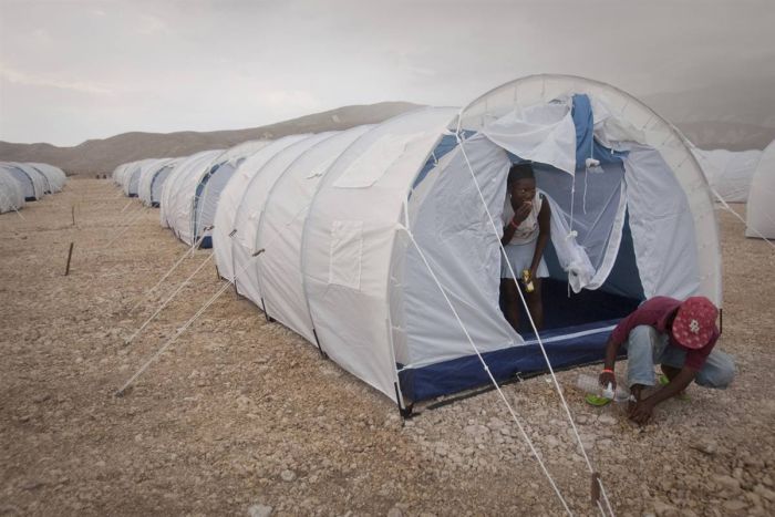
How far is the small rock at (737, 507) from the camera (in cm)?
331.1
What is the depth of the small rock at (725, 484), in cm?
352.5
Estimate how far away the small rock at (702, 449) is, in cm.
391.6
